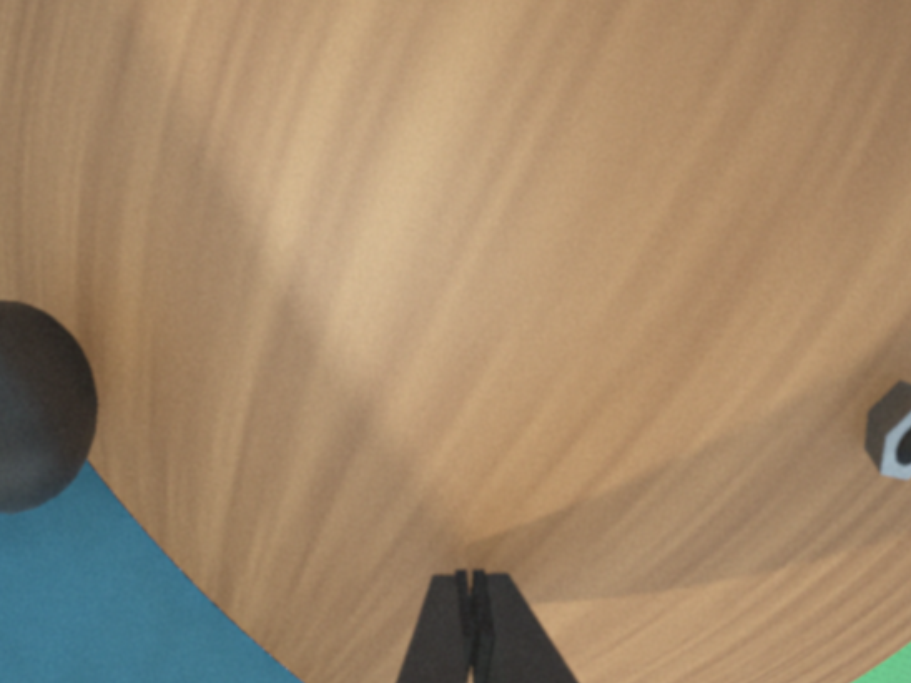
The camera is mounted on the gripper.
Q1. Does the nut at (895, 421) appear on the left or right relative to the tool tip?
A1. Right.

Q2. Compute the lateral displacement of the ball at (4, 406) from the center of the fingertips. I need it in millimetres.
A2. Left: 76 mm.

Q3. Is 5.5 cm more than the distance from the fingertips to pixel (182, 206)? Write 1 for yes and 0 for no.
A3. 0

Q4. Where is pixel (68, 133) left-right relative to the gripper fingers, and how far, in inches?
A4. Left: 2.8 in.

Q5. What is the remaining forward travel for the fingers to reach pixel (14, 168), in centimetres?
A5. 1.7 cm.

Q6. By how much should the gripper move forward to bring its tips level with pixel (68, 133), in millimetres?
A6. 10 mm.

